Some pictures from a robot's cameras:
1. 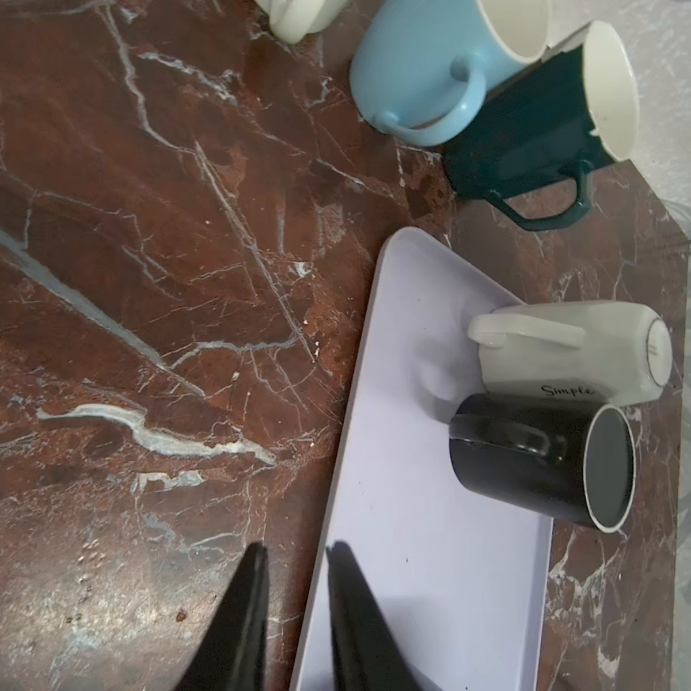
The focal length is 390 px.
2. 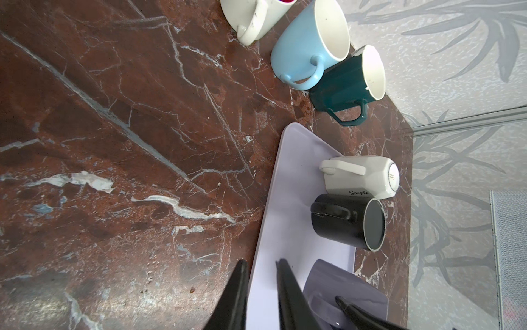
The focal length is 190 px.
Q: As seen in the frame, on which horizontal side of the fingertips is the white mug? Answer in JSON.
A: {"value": "right"}
